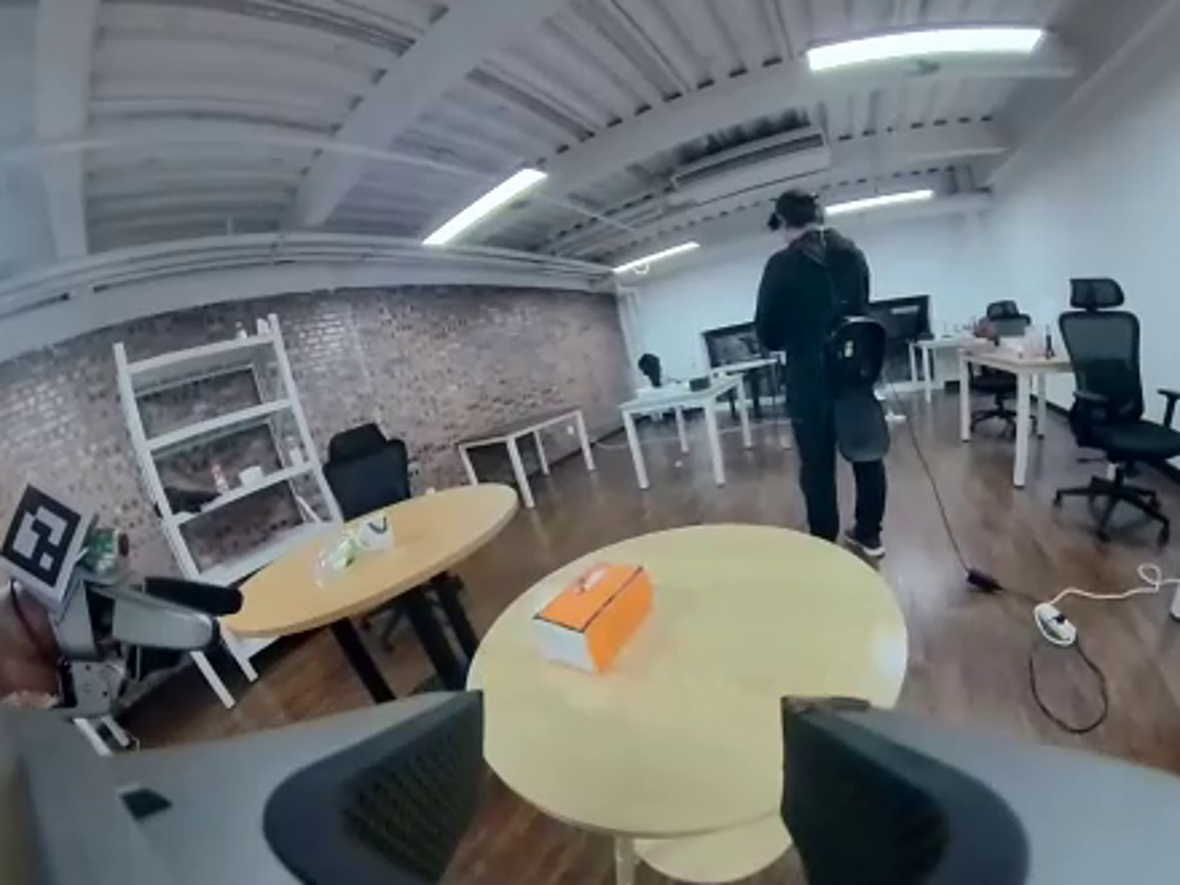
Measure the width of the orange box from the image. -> 0.10 m
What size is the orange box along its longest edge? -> 0.16 m
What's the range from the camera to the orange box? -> 0.47 m
